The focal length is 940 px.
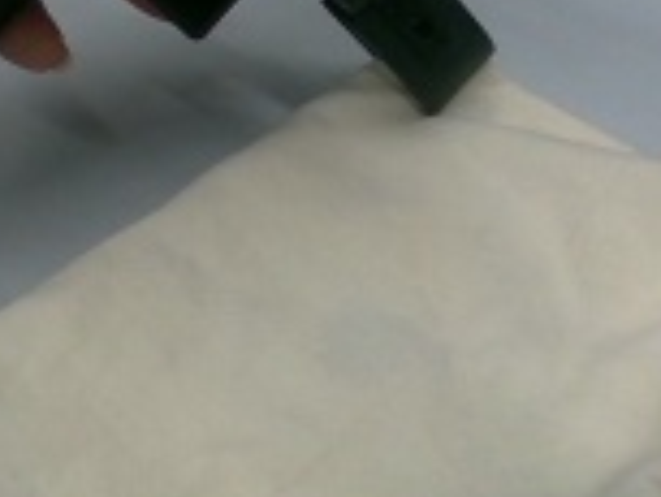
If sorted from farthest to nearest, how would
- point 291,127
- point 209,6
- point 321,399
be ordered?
point 291,127 → point 209,6 → point 321,399

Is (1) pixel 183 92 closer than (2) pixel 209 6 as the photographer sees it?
No

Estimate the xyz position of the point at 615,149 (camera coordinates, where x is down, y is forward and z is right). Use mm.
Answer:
(-25, 252, 73)

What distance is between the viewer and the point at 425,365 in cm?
20.2

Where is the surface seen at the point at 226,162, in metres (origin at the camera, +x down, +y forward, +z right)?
(-0.022, 0.246, -0.028)

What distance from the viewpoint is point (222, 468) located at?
0.182m

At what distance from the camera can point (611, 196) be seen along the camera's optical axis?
0.240m

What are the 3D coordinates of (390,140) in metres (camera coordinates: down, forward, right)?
(-0.028, 0.253, 0.015)

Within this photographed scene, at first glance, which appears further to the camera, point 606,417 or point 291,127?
point 291,127

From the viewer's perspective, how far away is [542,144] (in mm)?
252

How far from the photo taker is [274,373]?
19.8cm

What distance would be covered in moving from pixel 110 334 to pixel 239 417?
0.120 ft

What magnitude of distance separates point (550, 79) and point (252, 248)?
10.4 centimetres

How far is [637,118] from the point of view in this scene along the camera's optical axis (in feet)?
0.857

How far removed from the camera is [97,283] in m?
0.215

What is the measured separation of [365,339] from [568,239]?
0.189ft

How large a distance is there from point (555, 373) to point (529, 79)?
102 millimetres

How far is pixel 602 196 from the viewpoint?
0.787 ft

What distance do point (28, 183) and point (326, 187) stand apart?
0.078 metres

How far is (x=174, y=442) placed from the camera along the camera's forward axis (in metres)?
0.186

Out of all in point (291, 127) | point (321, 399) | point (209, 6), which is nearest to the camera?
point (321, 399)

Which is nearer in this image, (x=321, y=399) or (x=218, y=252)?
(x=321, y=399)

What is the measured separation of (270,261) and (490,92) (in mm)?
87
